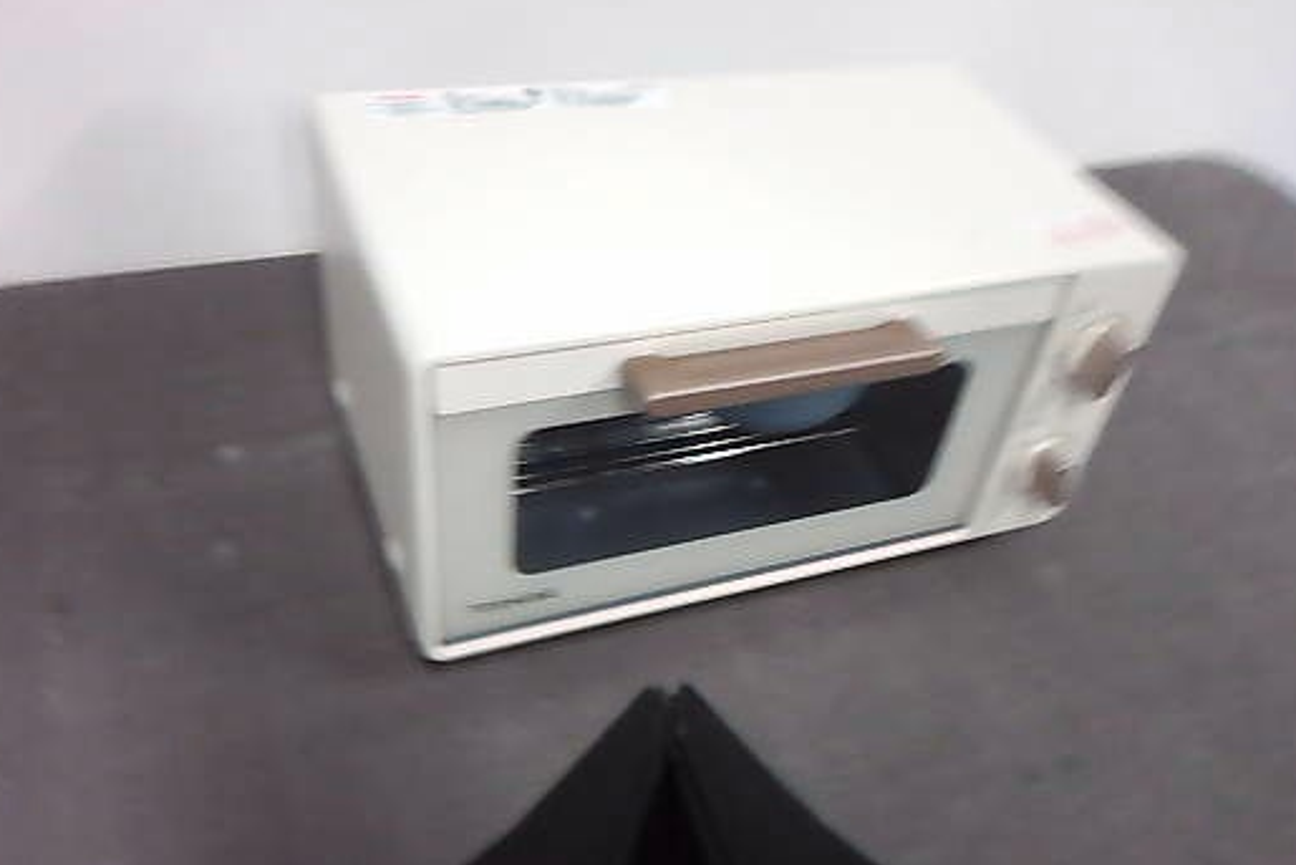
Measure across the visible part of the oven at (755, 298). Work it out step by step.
Real size ≈ 26.0 cm
Opposite edges: (735, 76), (781, 583)
Apparent size = sqrt((781 - 735)^2 + (583 - 76)^2) = 509 px
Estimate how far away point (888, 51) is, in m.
0.845
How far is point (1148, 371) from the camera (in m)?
0.812
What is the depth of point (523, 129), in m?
0.525
